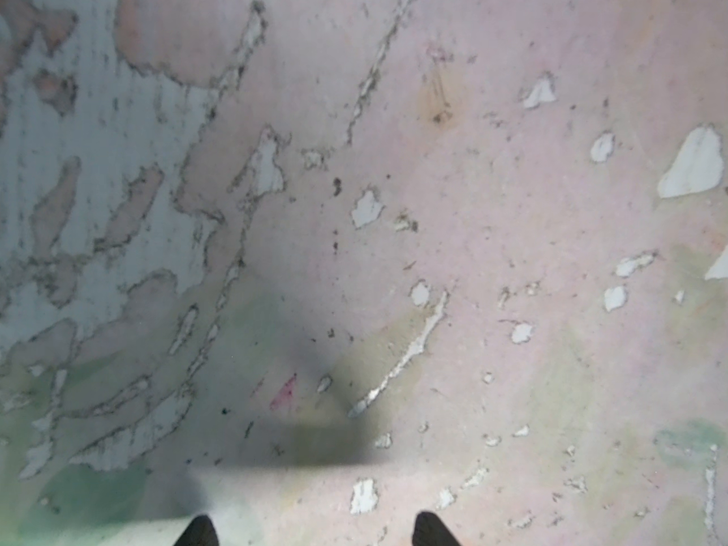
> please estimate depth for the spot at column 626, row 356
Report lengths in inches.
5.0 inches.
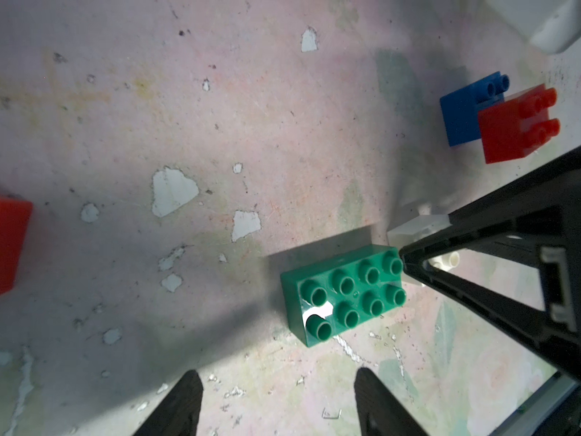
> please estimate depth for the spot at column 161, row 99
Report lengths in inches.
3.9 inches.
